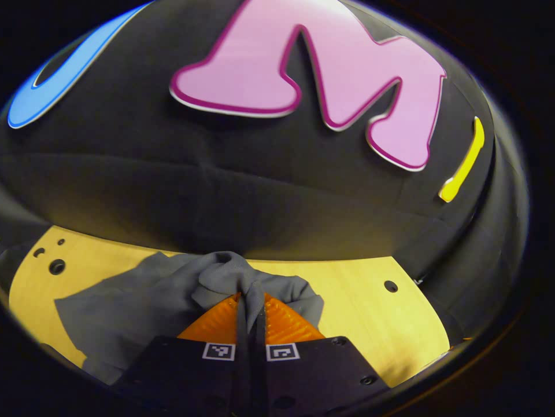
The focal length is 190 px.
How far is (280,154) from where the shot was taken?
0.192 m

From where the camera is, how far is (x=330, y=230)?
32.5cm

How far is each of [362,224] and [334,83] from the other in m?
0.278

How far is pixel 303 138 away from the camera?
0.181 meters

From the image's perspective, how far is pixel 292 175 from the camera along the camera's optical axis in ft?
0.710

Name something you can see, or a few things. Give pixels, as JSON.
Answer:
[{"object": "grey garment", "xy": [125, 313]}]

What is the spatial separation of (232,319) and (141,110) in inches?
8.47

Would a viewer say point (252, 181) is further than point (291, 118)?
Yes

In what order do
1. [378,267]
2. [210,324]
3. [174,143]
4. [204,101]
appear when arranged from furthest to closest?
[378,267] → [174,143] → [204,101] → [210,324]

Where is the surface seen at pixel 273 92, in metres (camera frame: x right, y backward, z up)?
(0.001, -0.136, 0.118)

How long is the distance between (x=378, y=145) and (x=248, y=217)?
0.211 meters

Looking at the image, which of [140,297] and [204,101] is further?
[140,297]

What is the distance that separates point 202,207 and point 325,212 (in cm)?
18.3

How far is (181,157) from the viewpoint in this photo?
0.564ft

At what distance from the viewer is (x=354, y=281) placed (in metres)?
0.398

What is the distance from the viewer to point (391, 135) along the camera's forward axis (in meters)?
0.187

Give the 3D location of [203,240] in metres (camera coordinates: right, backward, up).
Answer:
(-0.125, -0.294, -0.062)

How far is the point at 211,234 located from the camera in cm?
28.4
